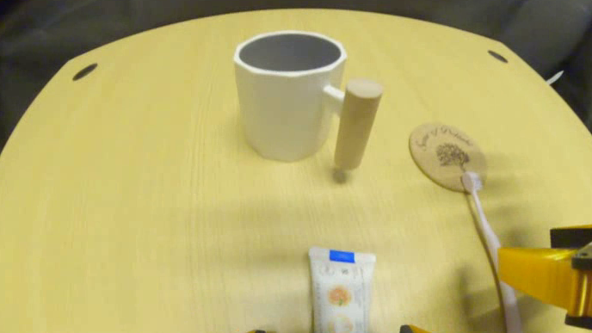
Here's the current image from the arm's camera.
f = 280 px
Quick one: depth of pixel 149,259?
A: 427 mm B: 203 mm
B: 203 mm
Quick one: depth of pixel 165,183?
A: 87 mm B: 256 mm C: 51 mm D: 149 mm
B: 256 mm
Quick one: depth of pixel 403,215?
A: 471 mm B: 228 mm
B: 228 mm
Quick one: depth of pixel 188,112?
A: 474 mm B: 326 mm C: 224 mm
B: 326 mm
